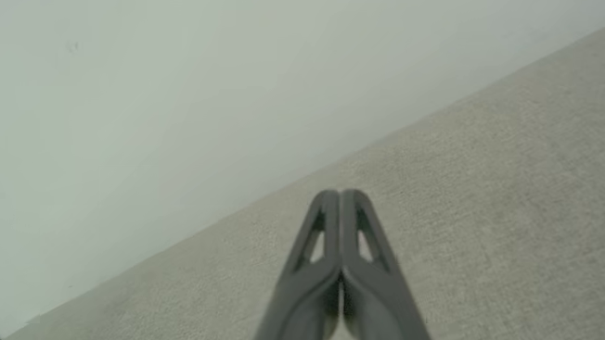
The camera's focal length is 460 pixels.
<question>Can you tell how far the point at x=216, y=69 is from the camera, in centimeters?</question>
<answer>It's 64.9cm away.</answer>
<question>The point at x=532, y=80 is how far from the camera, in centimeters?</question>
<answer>Its depth is about 38.7cm.</answer>
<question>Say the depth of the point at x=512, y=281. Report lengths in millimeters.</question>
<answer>That's 227mm.</answer>
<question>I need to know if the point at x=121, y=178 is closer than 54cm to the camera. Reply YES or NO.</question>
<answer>NO.</answer>
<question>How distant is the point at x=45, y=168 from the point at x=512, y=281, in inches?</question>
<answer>My estimate is 29.8in.</answer>
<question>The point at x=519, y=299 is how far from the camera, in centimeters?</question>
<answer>Its depth is about 21.6cm.</answer>
